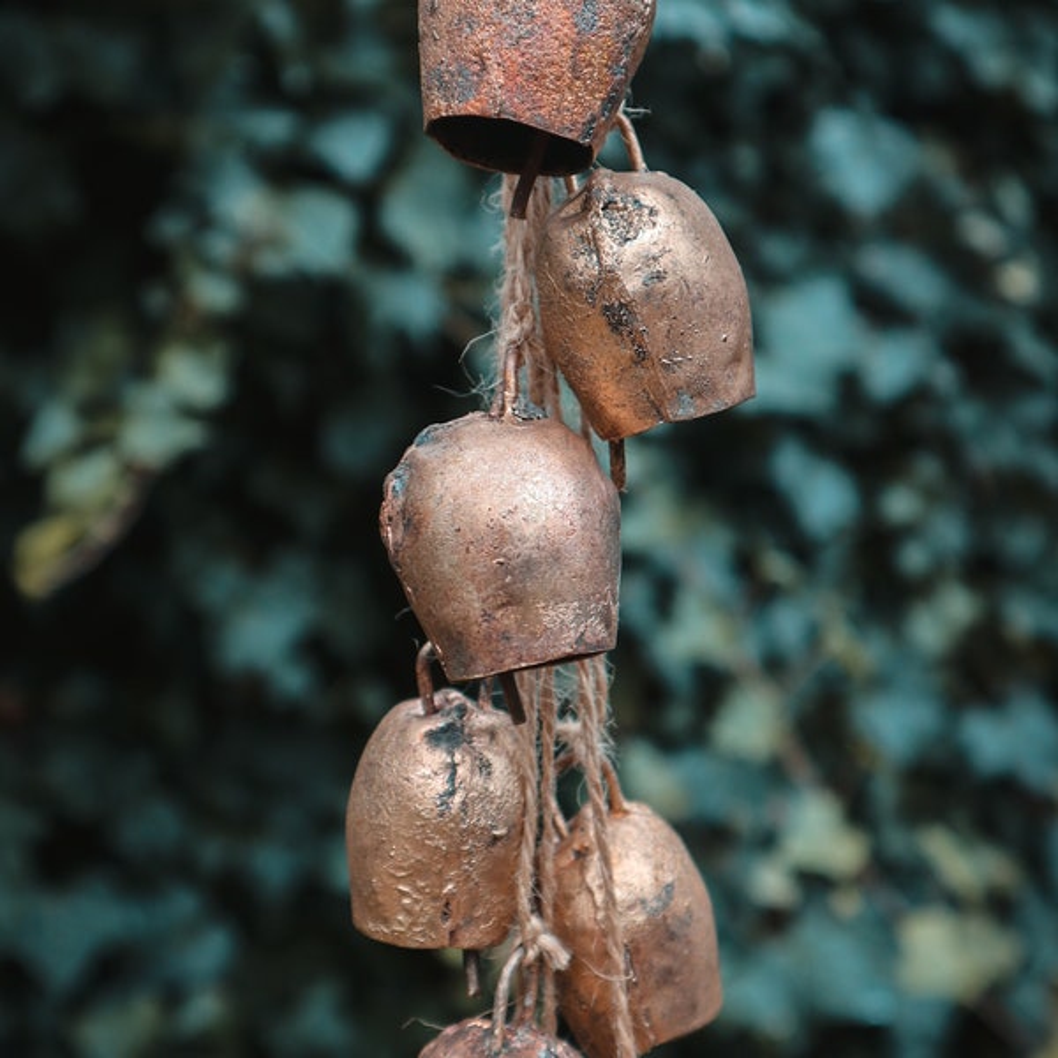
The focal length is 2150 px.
the bell with wire loop at (434, 824) end-to-end length: 80 mm
the bell with wire loop at (434, 824)_width: 46 mm
